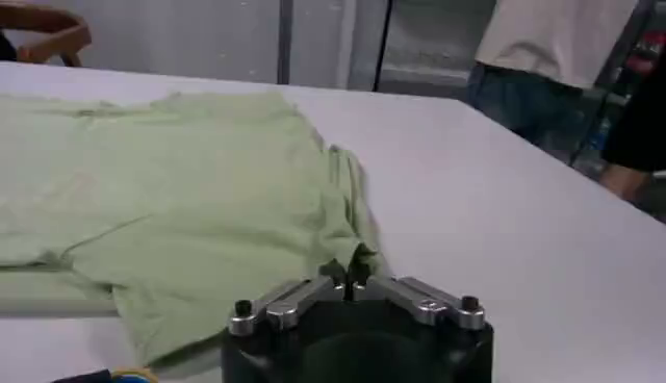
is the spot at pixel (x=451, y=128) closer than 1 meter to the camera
yes
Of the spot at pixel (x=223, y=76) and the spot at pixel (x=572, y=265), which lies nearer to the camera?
The spot at pixel (x=223, y=76) and the spot at pixel (x=572, y=265) differ in depth, and the closer of them is the spot at pixel (x=572, y=265).
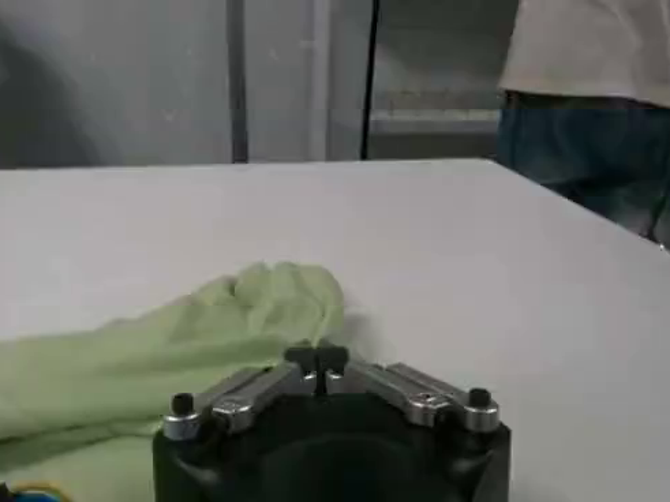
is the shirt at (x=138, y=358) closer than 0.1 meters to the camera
no
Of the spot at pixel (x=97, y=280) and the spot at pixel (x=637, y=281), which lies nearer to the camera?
The spot at pixel (x=97, y=280) and the spot at pixel (x=637, y=281) differ in depth, and the closer of them is the spot at pixel (x=97, y=280).
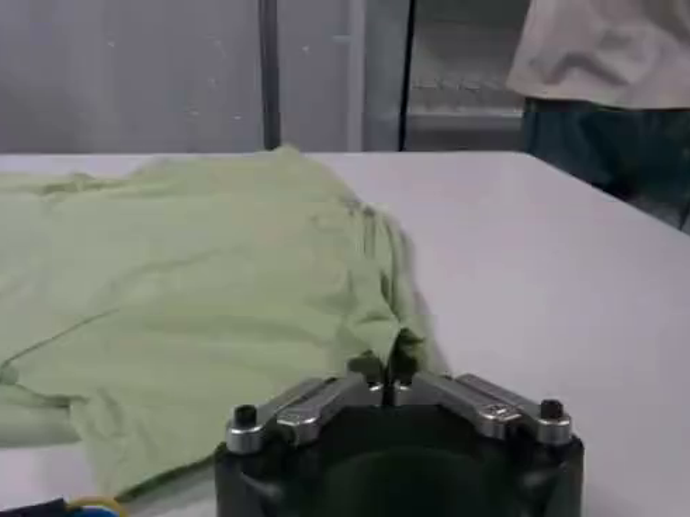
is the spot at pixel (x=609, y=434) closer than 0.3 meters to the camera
yes
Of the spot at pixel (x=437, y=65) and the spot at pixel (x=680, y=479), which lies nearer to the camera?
The spot at pixel (x=437, y=65) and the spot at pixel (x=680, y=479) differ in depth, and the closer of them is the spot at pixel (x=680, y=479).
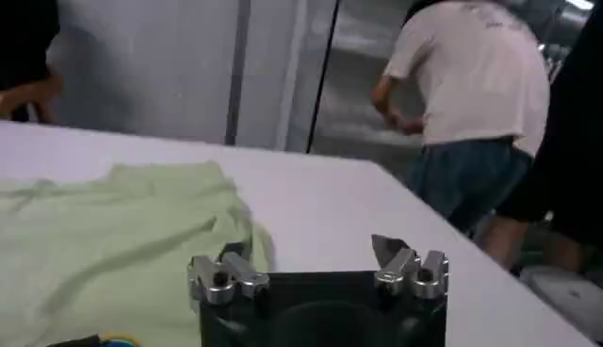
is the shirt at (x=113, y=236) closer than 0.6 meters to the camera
yes
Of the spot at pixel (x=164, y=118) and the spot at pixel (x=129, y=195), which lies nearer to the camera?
The spot at pixel (x=164, y=118) and the spot at pixel (x=129, y=195) differ in depth, and the closer of them is the spot at pixel (x=129, y=195).
